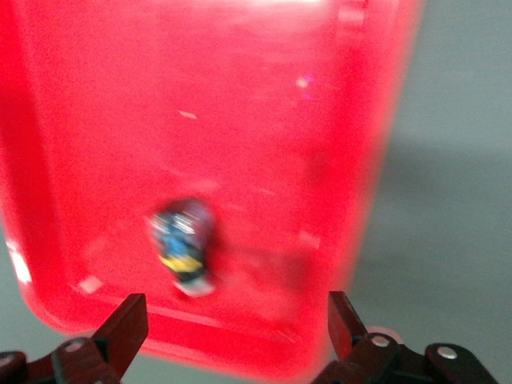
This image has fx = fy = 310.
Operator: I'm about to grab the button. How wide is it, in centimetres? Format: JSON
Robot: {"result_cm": 4.0}
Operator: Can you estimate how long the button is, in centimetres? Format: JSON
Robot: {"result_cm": 8.0}
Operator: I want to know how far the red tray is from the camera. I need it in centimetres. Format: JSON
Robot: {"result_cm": 21.0}
